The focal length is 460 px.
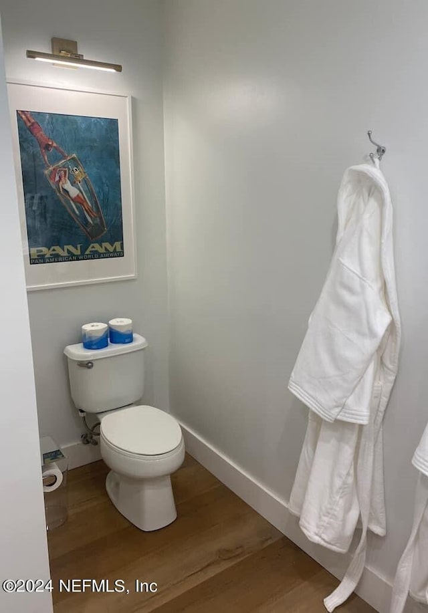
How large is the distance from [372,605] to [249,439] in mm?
816

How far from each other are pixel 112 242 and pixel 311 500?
1.57 metres

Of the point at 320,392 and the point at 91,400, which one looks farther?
the point at 91,400

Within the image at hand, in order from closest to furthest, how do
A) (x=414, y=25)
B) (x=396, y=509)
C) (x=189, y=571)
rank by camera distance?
(x=414, y=25) → (x=396, y=509) → (x=189, y=571)

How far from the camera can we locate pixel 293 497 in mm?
1816

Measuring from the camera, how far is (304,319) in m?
1.85

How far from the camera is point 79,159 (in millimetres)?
2266

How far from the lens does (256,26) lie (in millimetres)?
1840

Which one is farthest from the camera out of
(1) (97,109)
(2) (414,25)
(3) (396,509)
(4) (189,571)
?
(1) (97,109)

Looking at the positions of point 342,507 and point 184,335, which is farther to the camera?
point 184,335

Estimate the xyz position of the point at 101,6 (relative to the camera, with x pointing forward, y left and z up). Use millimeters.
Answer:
(2201, 534, 1424)

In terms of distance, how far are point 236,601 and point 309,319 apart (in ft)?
3.67

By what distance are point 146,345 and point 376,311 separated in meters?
1.37

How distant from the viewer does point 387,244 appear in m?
1.42

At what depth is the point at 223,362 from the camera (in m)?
2.36

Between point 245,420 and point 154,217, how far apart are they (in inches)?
47.4

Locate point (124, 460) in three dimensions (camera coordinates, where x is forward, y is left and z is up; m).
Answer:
(2.01, 0.39, -0.67)

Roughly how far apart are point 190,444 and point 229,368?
67 cm

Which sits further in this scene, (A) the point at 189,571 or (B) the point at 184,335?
(B) the point at 184,335

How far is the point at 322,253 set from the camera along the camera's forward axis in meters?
1.74

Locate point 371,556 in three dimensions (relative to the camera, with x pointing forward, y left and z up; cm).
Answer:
(172, -58, -93)

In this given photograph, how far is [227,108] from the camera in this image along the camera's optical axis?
6.75ft

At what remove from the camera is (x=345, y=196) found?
60.2 inches
